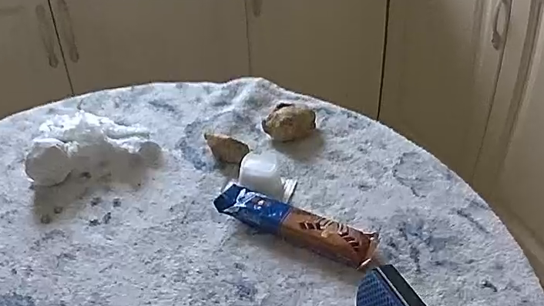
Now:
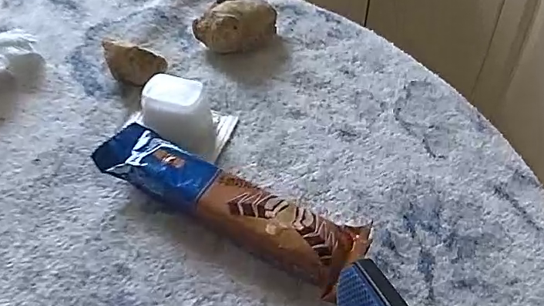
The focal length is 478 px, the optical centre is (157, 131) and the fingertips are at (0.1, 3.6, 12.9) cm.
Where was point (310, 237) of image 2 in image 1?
[346, 237]
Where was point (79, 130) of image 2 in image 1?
[196, 190]
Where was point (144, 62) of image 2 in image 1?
[236, 147]
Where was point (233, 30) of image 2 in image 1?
[289, 126]
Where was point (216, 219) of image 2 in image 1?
[293, 233]
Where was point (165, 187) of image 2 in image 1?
[261, 218]
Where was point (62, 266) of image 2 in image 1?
[201, 266]
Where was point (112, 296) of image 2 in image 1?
[234, 279]
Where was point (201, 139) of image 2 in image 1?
[278, 191]
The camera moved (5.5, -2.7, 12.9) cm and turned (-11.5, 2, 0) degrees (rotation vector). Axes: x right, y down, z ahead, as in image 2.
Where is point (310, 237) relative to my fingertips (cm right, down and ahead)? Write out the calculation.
In image 1: (346, 237)
Lens distortion: too large to triangulate
Estimated depth ≈ 15.5 cm
Right of the camera ≈ 5.2 cm
Down from the camera ≈ 3.6 cm
From the fingertips = (right, down, depth) − fingertips = (5.2, 3.6, 15.5) − (0.1, 3.6, 12.9) = (5.1, 0.0, 2.6) cm
Between the fingers? no
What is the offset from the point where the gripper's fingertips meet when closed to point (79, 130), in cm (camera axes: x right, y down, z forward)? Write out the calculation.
In image 1: (196, 190)
Lens distortion: small
Without the rotation = (196, 190) rotated by (11.5, -2, 0) degrees = (179, 94)
Disparity in x = 179 − 79 = 100 px
Pixels from centre = 179 − 157 = 22 px
Depth = (focal length × move right − pixels from centre × move ahead) / disparity = (478 × 5.5 − 22 × 12.9) / 100 = (2629 − 283.8) / 100 = 2345.2 / 100 = 23.5 cm
Right of the camera = (x − centre x) × depth / focal length = (79 − 157) × 23.5 / 478 = -3.8 cm
Down from the camera = (y − centre y) × depth / focal length = (130 − 131) × 23.5 / 478 = 0.0 cm
From the fingertips = (right, down, depth) − fingertips = (-3.8, 0.0, 23.5) − (0.1, 3.6, 12.9) = (-3.9, -3.6, 10.6) cm
Between the fingers? no
